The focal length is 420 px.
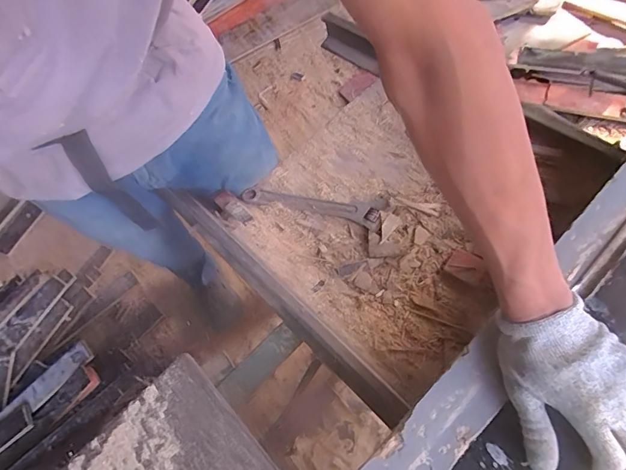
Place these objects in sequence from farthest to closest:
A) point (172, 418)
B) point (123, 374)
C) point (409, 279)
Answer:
point (123, 374) > point (409, 279) > point (172, 418)

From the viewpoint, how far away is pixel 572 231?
18.33 inches

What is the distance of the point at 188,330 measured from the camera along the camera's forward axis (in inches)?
52.81

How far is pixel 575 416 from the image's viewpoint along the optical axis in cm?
34.8

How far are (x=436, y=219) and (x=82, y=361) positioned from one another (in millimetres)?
1030

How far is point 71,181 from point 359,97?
529 millimetres

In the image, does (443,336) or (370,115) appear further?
(370,115)

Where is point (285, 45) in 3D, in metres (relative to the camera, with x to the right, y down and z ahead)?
(-0.127, -0.884, 1.968)

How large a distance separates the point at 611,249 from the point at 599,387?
0.171 m

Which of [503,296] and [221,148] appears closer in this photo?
[503,296]

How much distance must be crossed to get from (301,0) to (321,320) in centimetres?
194.1

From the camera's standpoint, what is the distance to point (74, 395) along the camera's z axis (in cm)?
111.7

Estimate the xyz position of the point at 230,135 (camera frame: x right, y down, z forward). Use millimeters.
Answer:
(-125, -152, 644)

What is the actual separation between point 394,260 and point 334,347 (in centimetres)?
15.7

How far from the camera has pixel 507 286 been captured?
0.362 m

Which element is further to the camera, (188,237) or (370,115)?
(188,237)

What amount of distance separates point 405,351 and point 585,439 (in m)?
0.216

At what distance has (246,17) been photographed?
2.050m

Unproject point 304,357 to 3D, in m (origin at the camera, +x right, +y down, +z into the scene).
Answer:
(-0.022, 0.338, 1.165)

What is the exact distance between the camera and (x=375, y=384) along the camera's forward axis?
1.711 ft

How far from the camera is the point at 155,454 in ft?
1.610

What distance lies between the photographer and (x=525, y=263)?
1.142ft

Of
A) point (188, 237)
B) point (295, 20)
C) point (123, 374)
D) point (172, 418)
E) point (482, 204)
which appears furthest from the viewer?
point (295, 20)
